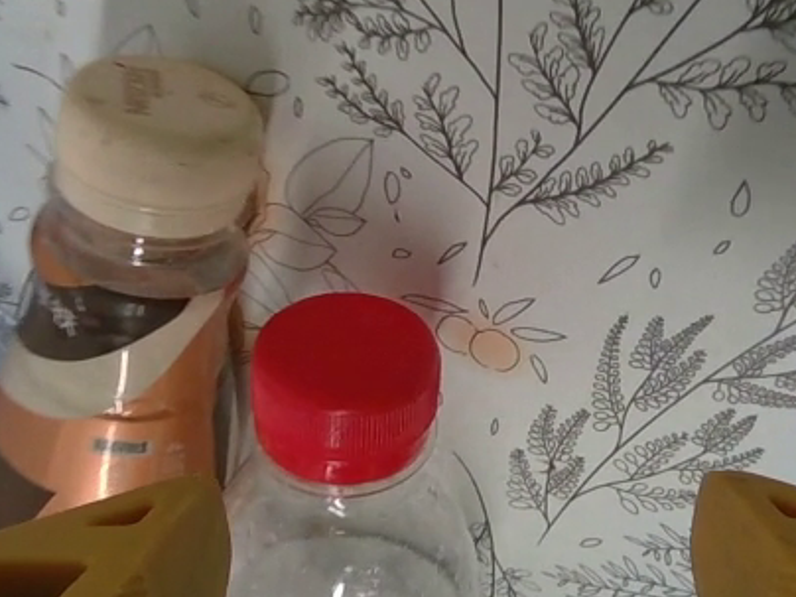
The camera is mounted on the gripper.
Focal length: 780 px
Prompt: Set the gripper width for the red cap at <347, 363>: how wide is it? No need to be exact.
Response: 3 cm

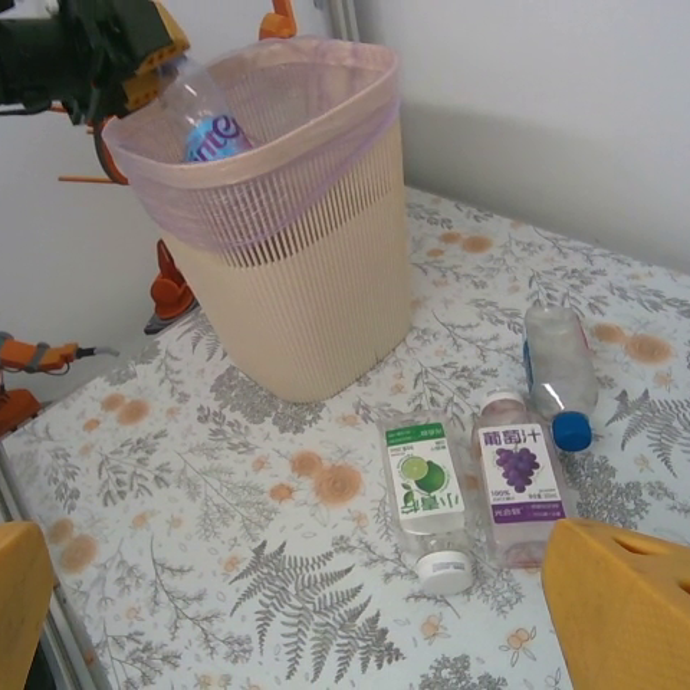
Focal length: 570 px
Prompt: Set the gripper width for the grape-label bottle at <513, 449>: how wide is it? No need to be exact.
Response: 6 cm

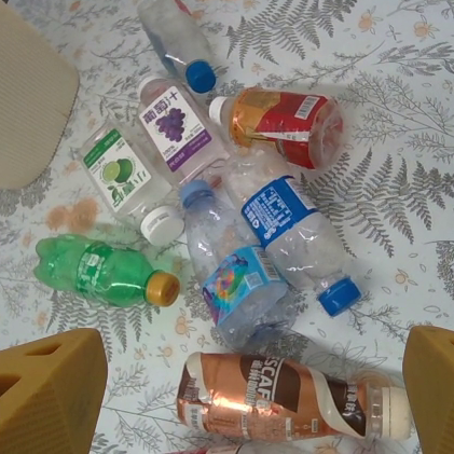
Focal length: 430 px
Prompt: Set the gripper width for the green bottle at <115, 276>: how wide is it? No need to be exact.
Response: 5 cm

